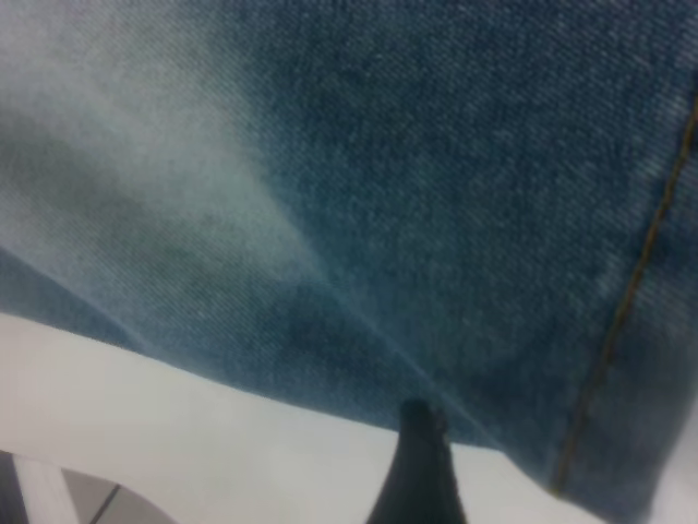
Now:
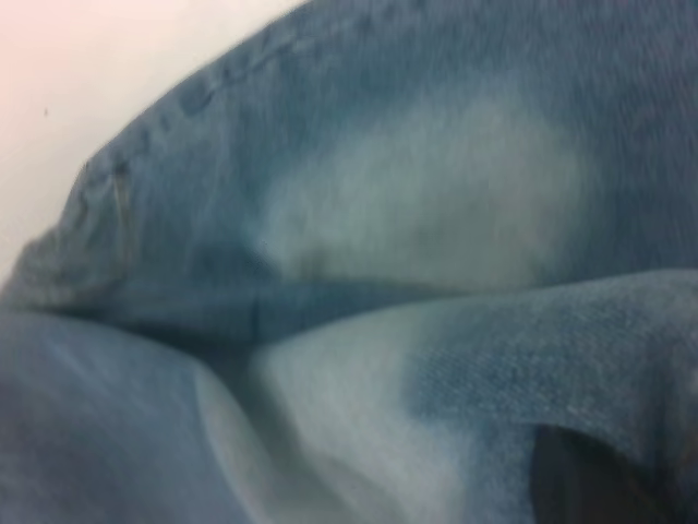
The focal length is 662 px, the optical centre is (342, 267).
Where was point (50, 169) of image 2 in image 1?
out of view
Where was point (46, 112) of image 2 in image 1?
out of view
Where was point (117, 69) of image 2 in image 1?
out of view
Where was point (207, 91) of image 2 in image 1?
out of view
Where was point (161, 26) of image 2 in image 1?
out of view
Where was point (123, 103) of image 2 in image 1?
out of view
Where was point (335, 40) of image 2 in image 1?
out of view
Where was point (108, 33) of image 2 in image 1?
out of view
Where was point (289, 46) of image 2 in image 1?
out of view
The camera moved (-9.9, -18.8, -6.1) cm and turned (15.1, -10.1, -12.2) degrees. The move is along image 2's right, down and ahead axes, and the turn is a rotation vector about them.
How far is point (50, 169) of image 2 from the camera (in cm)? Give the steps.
Match in image 1: out of view, so can't triangulate
Estimated depth: about 50.1 cm
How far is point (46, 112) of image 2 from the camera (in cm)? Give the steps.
Match in image 1: out of view, so can't triangulate
Estimated depth: about 50.5 cm
